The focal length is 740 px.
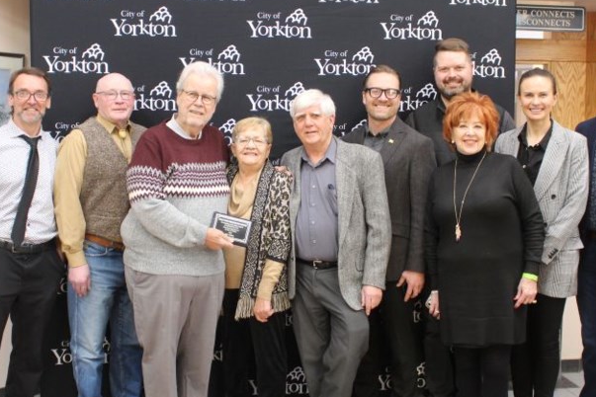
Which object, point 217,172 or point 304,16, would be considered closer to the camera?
point 217,172

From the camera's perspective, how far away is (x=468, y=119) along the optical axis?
10.4 ft

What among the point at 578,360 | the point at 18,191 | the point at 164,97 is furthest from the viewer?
the point at 578,360

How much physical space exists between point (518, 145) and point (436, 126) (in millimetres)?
449

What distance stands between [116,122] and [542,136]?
78.6 inches

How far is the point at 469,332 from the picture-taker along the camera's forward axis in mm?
3147

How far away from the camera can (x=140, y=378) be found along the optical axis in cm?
380

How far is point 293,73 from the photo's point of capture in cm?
396

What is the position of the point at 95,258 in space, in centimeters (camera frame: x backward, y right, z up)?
(-351, -96, -28)

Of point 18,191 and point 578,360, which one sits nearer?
point 18,191

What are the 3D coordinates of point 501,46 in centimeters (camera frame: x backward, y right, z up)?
(-403, 110, 82)

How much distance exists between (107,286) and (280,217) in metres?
0.94

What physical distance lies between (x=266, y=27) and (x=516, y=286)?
6.10 ft

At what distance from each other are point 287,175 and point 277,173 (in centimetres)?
5

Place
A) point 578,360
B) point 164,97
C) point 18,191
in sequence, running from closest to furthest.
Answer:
point 18,191 → point 164,97 → point 578,360

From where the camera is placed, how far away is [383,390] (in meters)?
4.01

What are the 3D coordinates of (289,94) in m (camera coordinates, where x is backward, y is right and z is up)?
(-3.96, -0.05, 0.56)

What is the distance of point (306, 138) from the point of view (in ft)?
10.9

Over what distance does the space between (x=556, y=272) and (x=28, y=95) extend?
2.50 metres

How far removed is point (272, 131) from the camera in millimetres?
3722

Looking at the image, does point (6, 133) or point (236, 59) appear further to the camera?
point (236, 59)

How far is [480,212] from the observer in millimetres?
3116

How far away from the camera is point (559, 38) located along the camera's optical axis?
15.6 ft
